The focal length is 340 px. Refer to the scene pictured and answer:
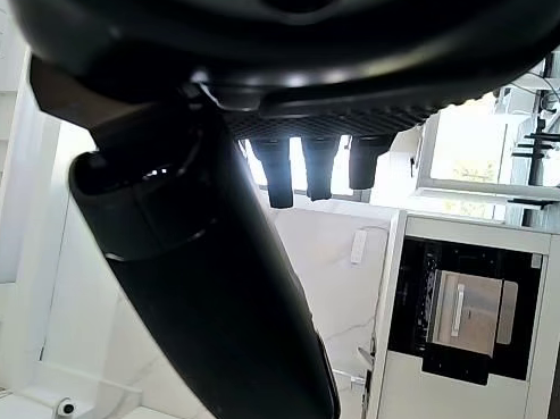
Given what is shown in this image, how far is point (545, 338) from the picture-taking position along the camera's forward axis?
145.1cm

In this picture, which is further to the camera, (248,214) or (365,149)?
(365,149)

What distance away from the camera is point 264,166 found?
146mm

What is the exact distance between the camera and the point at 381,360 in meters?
1.592

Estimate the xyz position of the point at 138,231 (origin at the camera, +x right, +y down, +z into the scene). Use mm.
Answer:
(-24, 4, 58)

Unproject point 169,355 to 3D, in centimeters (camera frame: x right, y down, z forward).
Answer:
(-2.2, 3.0, 6.7)

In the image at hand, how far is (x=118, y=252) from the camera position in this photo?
2.34 inches

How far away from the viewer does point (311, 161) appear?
13.5 cm

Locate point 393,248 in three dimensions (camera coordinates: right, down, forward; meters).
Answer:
(0.538, 0.187, 1.627)

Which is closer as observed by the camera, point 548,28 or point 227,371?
point 548,28

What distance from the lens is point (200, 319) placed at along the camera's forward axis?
0.064 meters

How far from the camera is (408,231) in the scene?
162.9cm

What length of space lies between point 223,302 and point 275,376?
22 mm

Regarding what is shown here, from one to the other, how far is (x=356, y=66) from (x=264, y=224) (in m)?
0.032

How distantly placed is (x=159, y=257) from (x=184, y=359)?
2.3cm

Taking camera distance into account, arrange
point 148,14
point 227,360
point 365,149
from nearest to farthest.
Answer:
point 148,14
point 227,360
point 365,149

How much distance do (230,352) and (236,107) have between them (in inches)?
1.83

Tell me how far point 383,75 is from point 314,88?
0.010 metres

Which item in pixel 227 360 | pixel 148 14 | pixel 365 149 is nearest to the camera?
pixel 148 14

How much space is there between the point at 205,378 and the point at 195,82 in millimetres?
57

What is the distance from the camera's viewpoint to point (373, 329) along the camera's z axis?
5.549 feet

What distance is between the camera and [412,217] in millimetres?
1631
